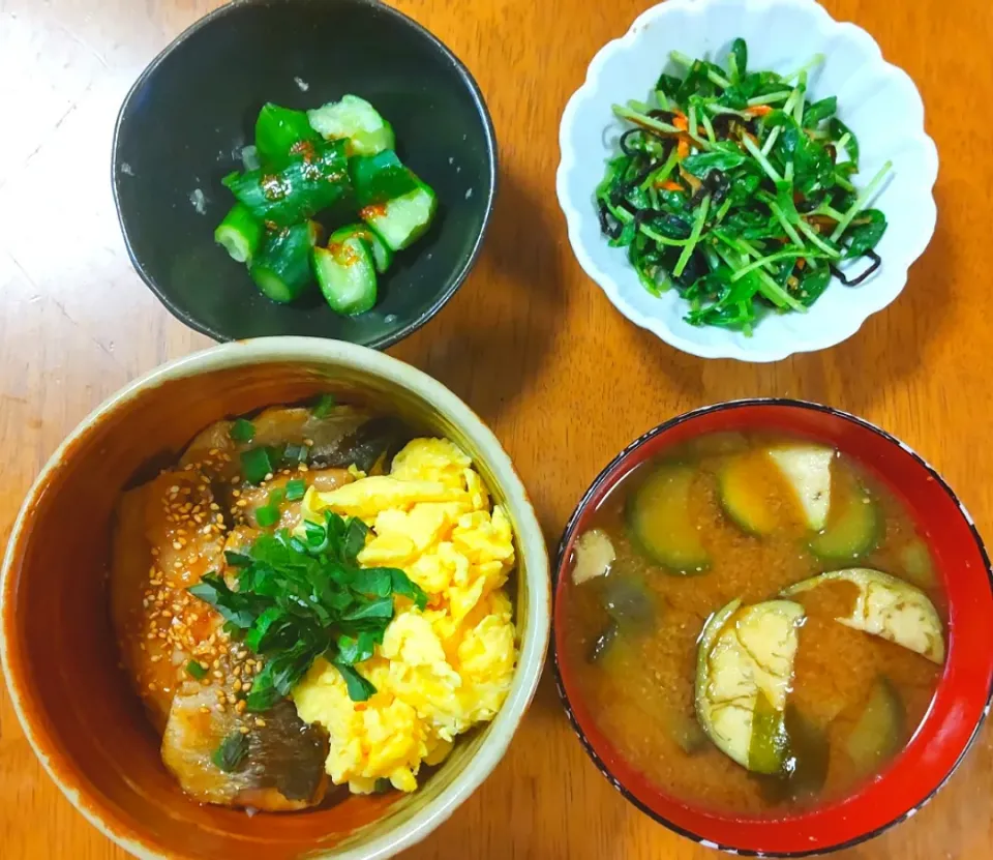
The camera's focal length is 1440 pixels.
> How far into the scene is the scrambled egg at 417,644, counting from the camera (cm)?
36.3 cm.
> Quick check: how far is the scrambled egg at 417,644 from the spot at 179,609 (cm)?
6.8 cm.
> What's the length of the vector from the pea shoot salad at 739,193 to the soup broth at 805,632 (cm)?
13.0 cm.
